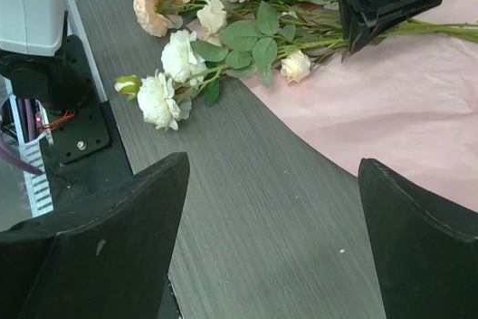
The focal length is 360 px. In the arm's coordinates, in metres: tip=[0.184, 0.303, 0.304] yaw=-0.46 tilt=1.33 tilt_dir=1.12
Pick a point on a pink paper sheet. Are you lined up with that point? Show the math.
Pink paper sheet: at (464, 118)
Going straight down, the gripper lands at: (284, 247)
Error right in the picture ≈ 0.230 m
Error up in the picture ≈ 0.152 m
Picture right, in the arm's axes = (cos(yaw), sin(yaw)) = (cos(-0.46), sin(-0.46)) = (0.896, -0.444)
Picture up, in the arm's axes = (-sin(yaw), cos(yaw)) = (0.444, 0.896)
Move = error right × picture right + error up × picture up = 0.230 × (0.896, -0.444) + 0.152 × (0.444, 0.896) = (0.274, 0.034) m
New position = tip + move = (0.184, 0.303) + (0.274, 0.034) = (0.458, 0.337) m
Distance to move = √(0.274² + 0.034²) = 0.276 m
Lined up (within 0.02 m)? 0.276 ≥ 0.02, so no
